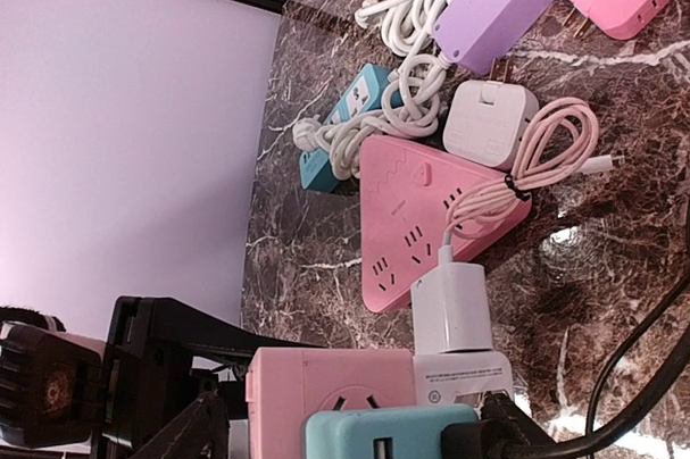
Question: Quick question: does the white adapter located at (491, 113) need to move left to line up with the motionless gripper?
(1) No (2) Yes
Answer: (2)

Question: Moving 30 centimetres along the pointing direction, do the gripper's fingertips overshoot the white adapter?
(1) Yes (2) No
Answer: (1)

